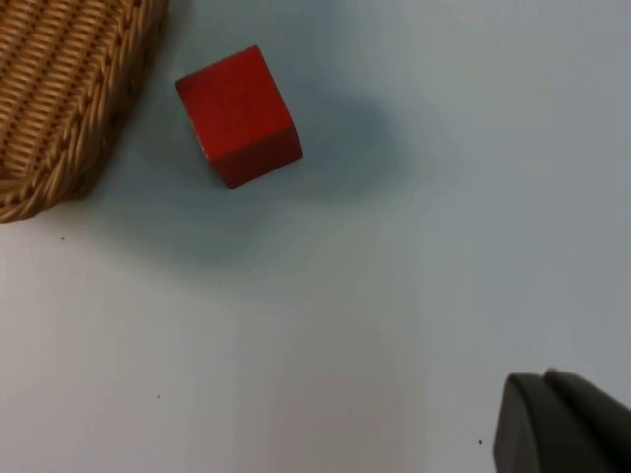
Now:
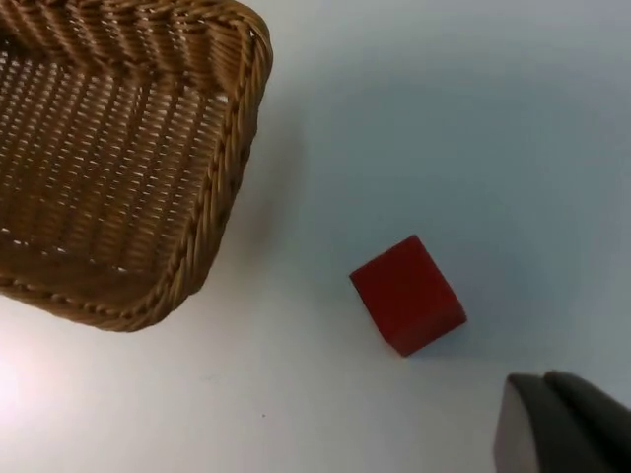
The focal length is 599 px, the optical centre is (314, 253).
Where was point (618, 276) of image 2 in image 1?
[460, 126]
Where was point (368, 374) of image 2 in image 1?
[187, 204]
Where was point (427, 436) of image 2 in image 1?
[243, 271]
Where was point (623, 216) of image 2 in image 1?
[477, 64]
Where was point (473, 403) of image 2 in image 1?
[296, 242]
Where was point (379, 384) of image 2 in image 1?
[198, 215]
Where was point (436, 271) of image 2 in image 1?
[276, 90]
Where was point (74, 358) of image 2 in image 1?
out of view
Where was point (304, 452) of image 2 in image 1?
[104, 281]
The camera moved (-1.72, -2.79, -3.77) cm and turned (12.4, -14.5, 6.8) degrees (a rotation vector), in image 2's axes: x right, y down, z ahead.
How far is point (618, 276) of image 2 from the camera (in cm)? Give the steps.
In image 1: (460, 126)
Lens distortion: small
With the camera's turn undone = (460, 126) rotated by (-12.4, 14.5, -6.8) degrees = (619, 225)
Shift in y = 225 - 276 = -51 px
Pixels from centre = 225 - 253 = -28 px
Depth = (focal length × move down - pixels from centre × move ahead) / shift = (599 × (-2.79) - (-28) × (-3.77)) / (-51) = (-1671.21 - 105.56) / (-51) = -1776.77 / (-51) = 34.8 cm
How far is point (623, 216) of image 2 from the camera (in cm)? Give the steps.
In image 1: (477, 64)
Lens distortion: small
With the camera's turn undone = (477, 64) rotated by (-12.4, 14.5, -6.8) degrees = (625, 160)
Shift in y = 160 - 216 = -56 px
Pixels from centre = 160 - 253 = -93 px
Depth = (focal length × move down - pixels from centre × move ahead) / shift = (599 × (-2.79) - (-93) × (-3.77)) / (-56) = (-1671.21 - 350.61) / (-56) = -2021.82 / (-56) = 36.1 cm
